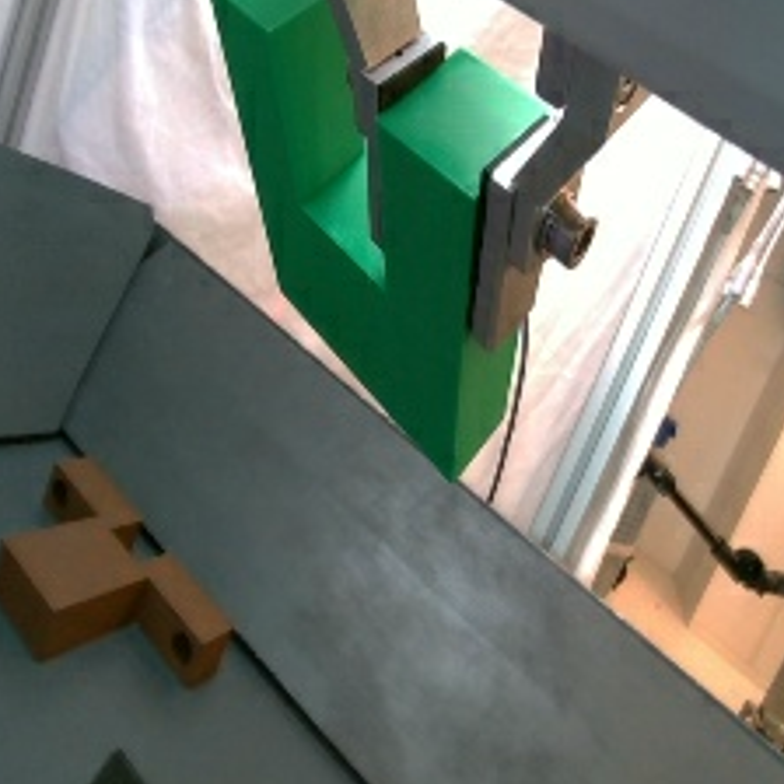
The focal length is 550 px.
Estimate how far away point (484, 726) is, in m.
0.412
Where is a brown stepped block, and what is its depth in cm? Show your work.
Pixel: (78, 488)
Edge pixels: (49, 480), (138, 513)
Size in the image = √((138 − 49)² + (513 − 480)²) = 95 px
True size ≈ 7.3 cm
Depth = focal length × true size / size in the image = 550 × 7.3 / 95 = 42.3 cm
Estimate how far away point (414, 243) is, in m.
0.136
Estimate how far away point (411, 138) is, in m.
0.121
